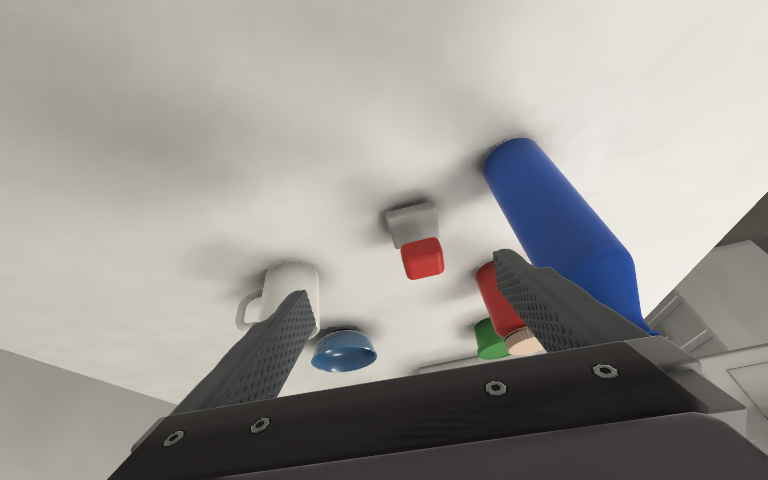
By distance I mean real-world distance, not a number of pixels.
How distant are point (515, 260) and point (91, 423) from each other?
1.150m

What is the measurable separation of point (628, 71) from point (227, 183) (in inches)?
15.84

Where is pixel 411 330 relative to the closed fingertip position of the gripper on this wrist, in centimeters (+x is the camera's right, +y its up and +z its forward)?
(4.8, -15.9, 45.9)

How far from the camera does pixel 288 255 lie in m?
0.416

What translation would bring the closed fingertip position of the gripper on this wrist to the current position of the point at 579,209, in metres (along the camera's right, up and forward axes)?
(0.147, 0.054, 0.065)

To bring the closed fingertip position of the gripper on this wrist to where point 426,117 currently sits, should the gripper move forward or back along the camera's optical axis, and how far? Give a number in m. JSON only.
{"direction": "forward", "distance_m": 0.111}

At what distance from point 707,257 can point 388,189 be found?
9.794 ft

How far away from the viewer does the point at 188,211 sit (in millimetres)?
340

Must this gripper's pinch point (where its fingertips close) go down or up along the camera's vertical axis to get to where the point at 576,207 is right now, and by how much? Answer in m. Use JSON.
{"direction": "up", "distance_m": 0.056}

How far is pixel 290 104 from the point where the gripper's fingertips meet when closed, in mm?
193

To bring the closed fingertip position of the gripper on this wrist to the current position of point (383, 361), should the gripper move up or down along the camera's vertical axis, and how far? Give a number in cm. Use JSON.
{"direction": "down", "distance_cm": 26.7}

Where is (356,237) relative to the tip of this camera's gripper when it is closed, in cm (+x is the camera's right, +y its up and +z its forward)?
(-4.6, 3.3, 22.4)

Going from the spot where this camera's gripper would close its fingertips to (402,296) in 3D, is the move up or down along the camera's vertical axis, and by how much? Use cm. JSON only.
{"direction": "down", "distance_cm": 6.9}

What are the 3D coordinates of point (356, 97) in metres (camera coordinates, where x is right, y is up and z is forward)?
(-0.024, 0.125, 0.272)

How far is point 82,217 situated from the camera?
0.328m

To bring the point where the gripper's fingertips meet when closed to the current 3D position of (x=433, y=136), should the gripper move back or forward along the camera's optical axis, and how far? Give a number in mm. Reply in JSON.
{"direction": "forward", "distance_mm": 127}

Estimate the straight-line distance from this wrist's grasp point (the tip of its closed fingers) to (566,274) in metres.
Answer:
0.133

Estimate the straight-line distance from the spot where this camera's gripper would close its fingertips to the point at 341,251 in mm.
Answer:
251

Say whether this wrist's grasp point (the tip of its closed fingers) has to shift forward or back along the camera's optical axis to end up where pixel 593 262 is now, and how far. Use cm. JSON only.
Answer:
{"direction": "forward", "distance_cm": 3.6}

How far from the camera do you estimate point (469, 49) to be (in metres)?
0.255
